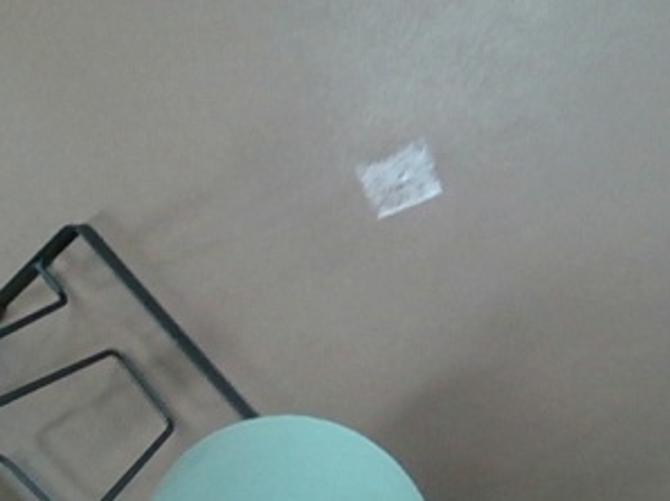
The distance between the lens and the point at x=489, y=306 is 35.7 cm.
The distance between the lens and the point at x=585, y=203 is 34.8 cm.
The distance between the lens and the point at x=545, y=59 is 34.8 cm.
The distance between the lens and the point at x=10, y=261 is 39.2 cm.
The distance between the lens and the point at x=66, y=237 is 38.1 cm.
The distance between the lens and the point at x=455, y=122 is 35.6 cm.
